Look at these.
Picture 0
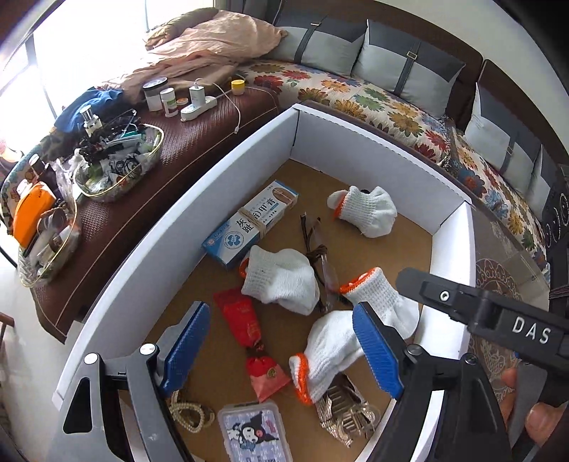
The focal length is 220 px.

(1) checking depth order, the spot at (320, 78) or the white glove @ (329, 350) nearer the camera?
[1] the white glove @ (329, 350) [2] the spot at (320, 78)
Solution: [1]
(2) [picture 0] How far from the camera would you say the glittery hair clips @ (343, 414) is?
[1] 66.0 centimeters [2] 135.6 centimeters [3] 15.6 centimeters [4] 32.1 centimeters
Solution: [3]
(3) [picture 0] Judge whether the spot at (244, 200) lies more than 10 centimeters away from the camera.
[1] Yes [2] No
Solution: [1]
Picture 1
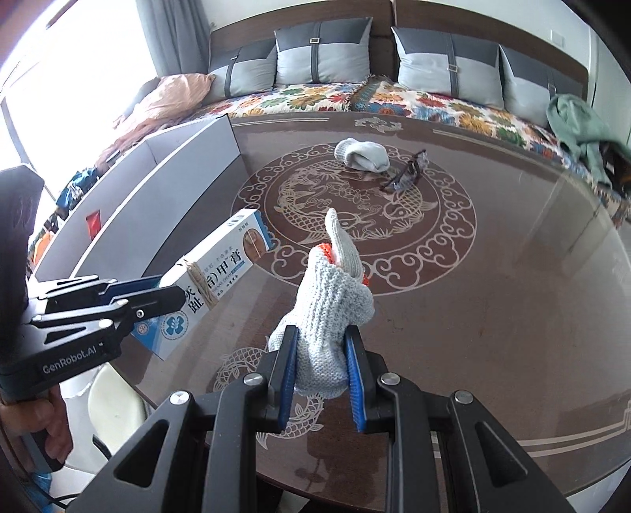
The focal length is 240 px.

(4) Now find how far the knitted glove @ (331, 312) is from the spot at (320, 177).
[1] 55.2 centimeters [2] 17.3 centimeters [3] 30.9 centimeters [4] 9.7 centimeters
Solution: [3]
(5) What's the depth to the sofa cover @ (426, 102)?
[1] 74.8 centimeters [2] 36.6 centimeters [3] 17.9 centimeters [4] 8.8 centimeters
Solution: [1]
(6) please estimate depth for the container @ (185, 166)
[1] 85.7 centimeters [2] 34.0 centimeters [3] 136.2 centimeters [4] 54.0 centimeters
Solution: [2]
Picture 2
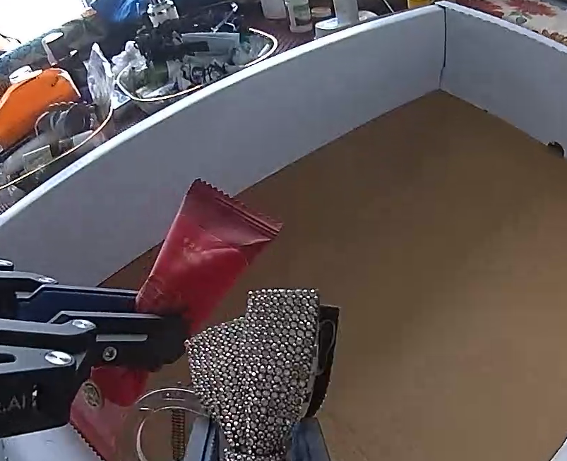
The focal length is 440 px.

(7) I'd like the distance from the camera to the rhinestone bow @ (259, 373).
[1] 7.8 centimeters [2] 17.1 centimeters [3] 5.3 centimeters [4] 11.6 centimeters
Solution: [4]
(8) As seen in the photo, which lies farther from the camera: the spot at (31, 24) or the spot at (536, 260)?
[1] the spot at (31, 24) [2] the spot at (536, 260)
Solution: [1]
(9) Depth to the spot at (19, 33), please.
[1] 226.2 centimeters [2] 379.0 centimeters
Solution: [1]
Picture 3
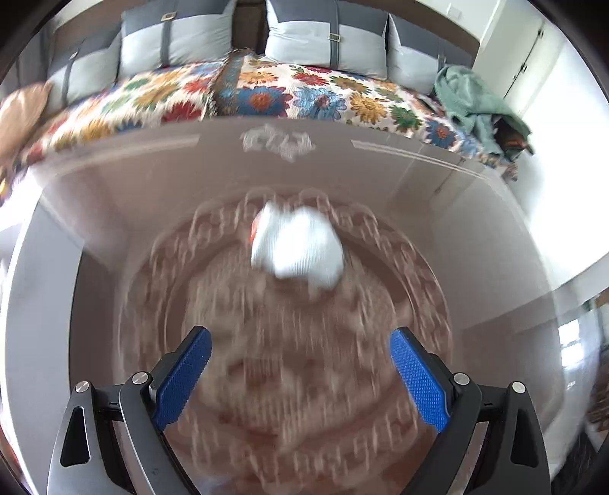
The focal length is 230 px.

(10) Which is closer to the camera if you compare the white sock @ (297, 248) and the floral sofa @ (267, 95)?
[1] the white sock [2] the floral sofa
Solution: [1]
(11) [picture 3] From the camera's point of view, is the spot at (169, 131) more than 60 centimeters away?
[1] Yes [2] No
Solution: [2]
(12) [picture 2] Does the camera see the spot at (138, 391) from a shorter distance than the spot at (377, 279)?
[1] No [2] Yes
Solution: [2]
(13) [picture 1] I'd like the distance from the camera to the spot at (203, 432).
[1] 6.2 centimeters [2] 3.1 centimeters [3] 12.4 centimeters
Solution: [1]
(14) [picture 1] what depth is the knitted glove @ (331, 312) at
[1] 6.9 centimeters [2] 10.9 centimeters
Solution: [2]
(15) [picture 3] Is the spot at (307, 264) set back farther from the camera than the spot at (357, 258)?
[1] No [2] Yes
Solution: [1]
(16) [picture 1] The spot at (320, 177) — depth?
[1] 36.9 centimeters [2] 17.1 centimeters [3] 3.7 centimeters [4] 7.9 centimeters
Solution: [1]
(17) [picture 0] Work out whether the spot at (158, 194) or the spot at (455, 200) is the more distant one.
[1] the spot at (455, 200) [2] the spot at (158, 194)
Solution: [2]
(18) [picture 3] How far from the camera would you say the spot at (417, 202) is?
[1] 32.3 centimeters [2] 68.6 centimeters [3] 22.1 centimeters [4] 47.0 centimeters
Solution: [1]
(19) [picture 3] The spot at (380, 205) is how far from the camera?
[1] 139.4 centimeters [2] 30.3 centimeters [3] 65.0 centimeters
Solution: [2]
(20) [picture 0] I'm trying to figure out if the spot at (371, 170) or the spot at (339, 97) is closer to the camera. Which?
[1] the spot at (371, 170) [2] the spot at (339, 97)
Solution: [1]
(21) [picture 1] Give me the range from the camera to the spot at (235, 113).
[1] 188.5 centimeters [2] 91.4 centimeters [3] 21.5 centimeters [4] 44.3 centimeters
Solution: [2]
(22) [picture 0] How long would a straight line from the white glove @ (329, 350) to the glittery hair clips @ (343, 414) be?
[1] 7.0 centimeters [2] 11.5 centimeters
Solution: [1]
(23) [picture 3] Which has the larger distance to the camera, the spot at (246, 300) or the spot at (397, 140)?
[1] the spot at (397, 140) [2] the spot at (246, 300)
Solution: [1]
